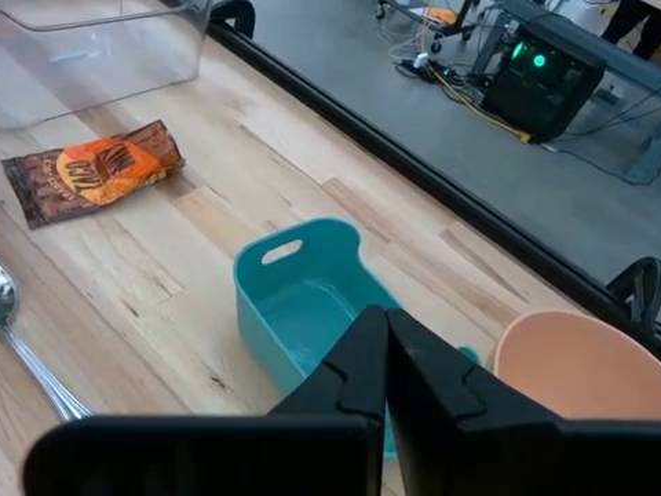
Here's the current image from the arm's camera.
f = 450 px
In this photo, of the spot at pixel (236, 28) and the spot at pixel (339, 276), the one closer to the camera is the spot at pixel (339, 276).
In this photo, of the spot at pixel (40, 385) and the spot at pixel (152, 21), the one closer to the camera is the spot at pixel (40, 385).
In this photo, of the spot at pixel (492, 196) and the spot at pixel (146, 36), the one closer to the camera is the spot at pixel (146, 36).
As far as I can tell, the spot at pixel (237, 174) is 42.3 centimetres from the camera.
